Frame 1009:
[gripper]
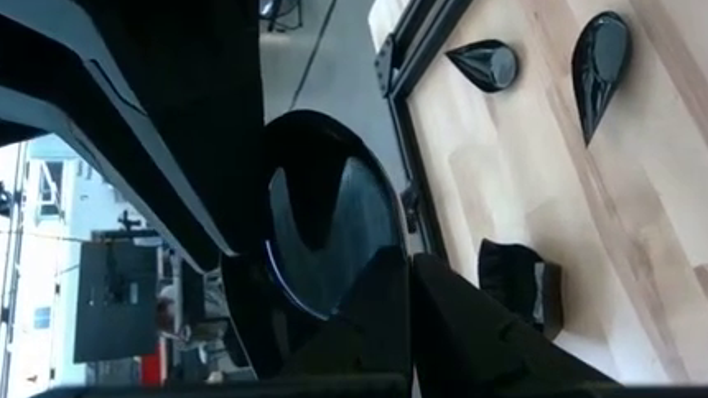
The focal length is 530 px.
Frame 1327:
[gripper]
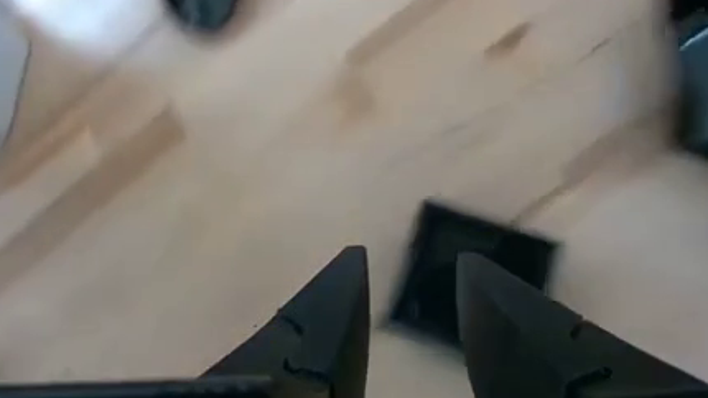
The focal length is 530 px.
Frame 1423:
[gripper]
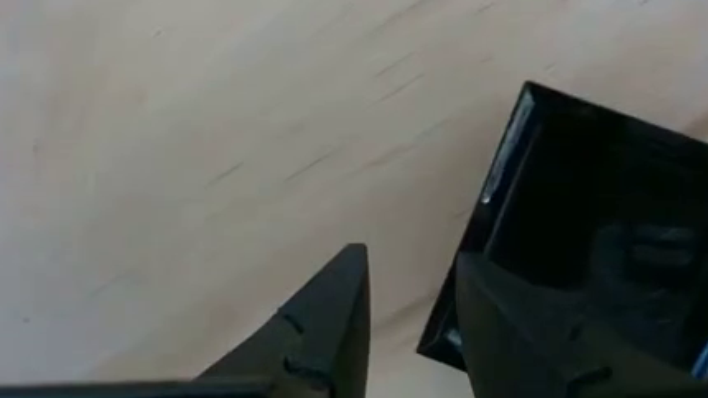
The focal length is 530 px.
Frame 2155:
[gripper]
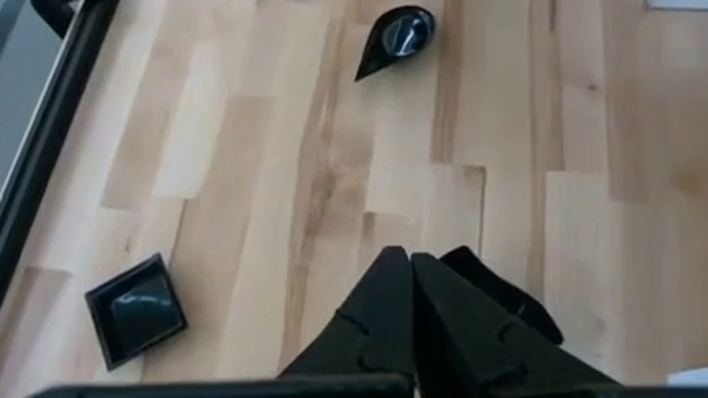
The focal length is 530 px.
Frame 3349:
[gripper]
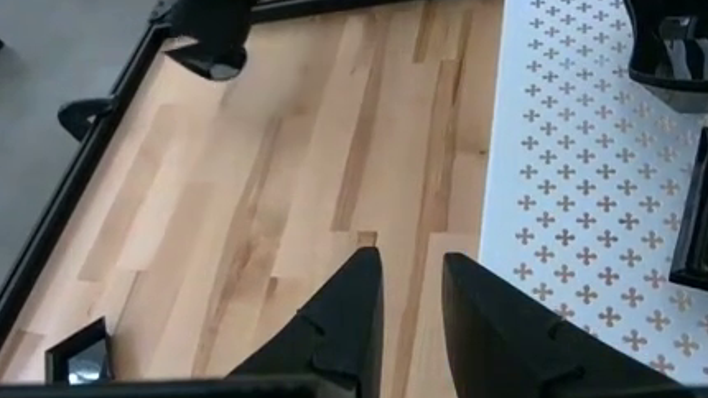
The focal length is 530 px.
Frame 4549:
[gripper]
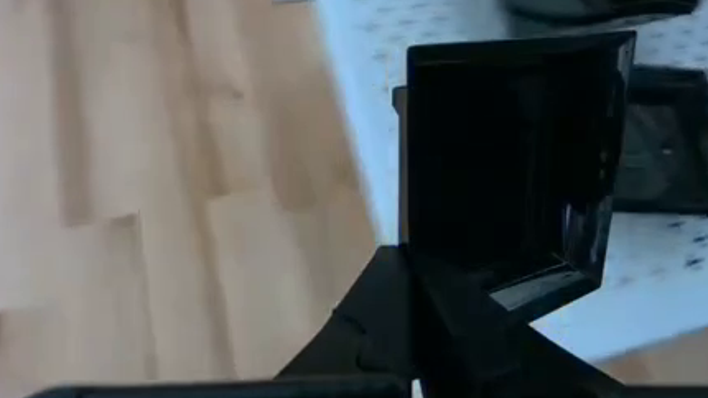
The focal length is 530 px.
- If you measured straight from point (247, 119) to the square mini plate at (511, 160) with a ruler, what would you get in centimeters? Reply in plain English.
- From point (247, 119) to the square mini plate at (511, 160) it is 28.4 centimeters.
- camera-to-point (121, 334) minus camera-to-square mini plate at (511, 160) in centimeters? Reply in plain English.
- The offset in depth of point (121, 334) relative to the square mini plate at (511, 160) is 19.6 centimeters.
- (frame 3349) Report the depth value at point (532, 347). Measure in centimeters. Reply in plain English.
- Point (532, 347) lies at roughly 6.7 centimeters from the camera.
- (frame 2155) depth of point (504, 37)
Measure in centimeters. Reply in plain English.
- From where the picture was taken, point (504, 37) is about 43.7 centimeters away.
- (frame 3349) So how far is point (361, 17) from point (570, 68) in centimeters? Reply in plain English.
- Taking depth into account, point (361, 17) and point (570, 68) are 36.4 centimeters apart.
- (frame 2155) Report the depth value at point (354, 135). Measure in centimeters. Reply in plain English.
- From where the picture was taken, point (354, 135) is about 42.5 centimeters away.
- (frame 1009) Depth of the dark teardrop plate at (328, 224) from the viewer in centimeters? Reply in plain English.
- Seen from the camera, the dark teardrop plate at (328, 224) lies at a depth of 12.8 centimeters.
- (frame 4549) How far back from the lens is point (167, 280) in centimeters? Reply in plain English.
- By my estimate, point (167, 280) is 32.9 centimeters from the camera.
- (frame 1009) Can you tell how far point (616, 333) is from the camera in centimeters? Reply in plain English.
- Point (616, 333) lies at roughly 38.1 centimeters from the camera.
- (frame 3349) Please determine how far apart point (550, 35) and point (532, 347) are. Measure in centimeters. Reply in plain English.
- The real-world distance between point (550, 35) and point (532, 347) is approximately 24.6 centimeters.
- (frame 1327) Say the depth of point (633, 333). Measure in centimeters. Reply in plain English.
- The range from the camera to point (633, 333) is 22.2 centimeters.
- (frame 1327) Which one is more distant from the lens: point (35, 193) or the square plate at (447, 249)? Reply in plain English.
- Of point (35, 193) and the square plate at (447, 249), the one sitting further away is point (35, 193).
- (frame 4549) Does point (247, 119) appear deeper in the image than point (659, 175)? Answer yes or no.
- Yes.
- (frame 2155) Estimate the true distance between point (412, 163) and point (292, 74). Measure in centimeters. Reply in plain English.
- Measured in 3D, the distance from point (412, 163) to point (292, 74) is 13.4 centimeters.
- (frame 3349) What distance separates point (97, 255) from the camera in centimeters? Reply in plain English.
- From the lens, point (97, 255) is about 53.6 centimeters away.
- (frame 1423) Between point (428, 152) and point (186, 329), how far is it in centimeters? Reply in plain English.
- The vector from point (186, 329) to point (428, 152) has a length of 8.2 centimeters.
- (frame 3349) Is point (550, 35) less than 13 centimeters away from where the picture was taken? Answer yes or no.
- No.
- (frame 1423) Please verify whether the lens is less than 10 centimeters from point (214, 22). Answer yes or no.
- No.
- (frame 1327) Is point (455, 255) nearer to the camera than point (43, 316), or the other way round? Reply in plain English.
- Between point (455, 255) and point (43, 316), the nearer to the camera turns out to be point (455, 255).
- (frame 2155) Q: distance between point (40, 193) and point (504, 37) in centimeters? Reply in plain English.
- Going straight from point (40, 193) to point (504, 37) covers 40.8 centimeters.
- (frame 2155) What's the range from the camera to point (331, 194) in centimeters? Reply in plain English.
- The camera depth at point (331, 194) is 41.0 centimeters.
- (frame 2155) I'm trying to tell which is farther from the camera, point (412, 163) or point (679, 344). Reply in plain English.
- As for point (412, 163) and point (679, 344), the farther away is point (412, 163).
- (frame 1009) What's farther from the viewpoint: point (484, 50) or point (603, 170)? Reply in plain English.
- Measured from the camera, the farther of point (484, 50) and point (603, 170) is point (484, 50).
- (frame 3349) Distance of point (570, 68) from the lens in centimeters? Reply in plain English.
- The estimated depth of point (570, 68) from the camera is 26.0 centimeters.
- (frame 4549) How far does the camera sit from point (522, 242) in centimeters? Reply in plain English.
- The depth of point (522, 242) is 12.6 centimeters.
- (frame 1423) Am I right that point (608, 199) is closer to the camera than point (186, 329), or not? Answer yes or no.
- Yes.
